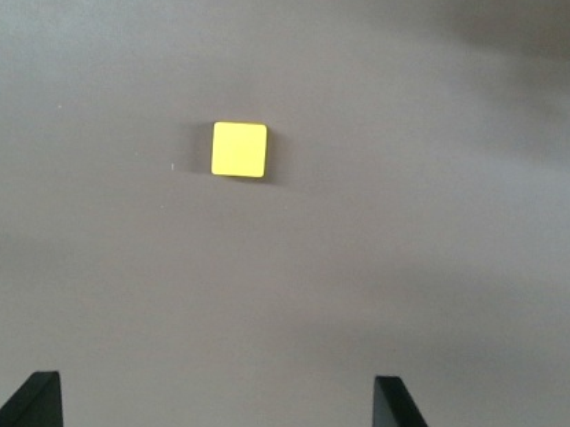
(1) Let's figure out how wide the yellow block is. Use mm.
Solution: The true width of the yellow block is 49 mm.
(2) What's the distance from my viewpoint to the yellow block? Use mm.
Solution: The depth at the yellow block is 504 mm.
